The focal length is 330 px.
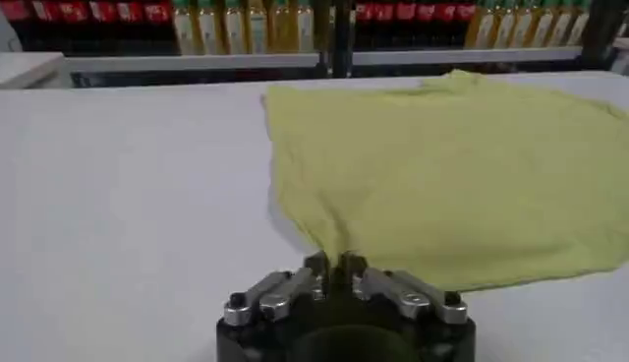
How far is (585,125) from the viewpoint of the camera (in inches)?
18.06

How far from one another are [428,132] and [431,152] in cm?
5.8

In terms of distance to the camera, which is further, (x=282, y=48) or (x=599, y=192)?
(x=282, y=48)

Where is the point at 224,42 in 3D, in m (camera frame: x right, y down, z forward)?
(-0.283, -0.443, 1.006)

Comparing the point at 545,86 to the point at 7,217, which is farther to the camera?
the point at 545,86

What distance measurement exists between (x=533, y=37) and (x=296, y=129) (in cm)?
118.9

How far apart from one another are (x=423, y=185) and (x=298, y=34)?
86.5 centimetres

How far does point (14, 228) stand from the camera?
0.834 feet

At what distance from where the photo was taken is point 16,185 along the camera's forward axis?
11.87 inches

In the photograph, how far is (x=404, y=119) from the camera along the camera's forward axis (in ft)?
1.489

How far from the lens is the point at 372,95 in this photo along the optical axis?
52.4cm

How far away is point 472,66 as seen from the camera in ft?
4.356

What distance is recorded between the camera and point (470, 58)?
44.50 inches

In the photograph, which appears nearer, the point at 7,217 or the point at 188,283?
the point at 188,283

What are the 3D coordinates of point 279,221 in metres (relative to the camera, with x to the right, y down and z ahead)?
(-0.030, 0.030, 0.268)

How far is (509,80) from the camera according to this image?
640 mm

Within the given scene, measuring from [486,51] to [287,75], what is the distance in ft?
2.346

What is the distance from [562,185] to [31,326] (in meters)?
0.446

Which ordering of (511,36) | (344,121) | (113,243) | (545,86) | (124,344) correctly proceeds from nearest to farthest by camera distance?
(124,344) < (113,243) < (344,121) < (545,86) < (511,36)

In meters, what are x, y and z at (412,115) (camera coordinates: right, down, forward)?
(0.139, -0.100, 0.466)

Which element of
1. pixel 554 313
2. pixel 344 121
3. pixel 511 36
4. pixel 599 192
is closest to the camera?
pixel 554 313

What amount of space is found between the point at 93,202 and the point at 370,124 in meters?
0.321

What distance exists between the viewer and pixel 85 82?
3.799ft
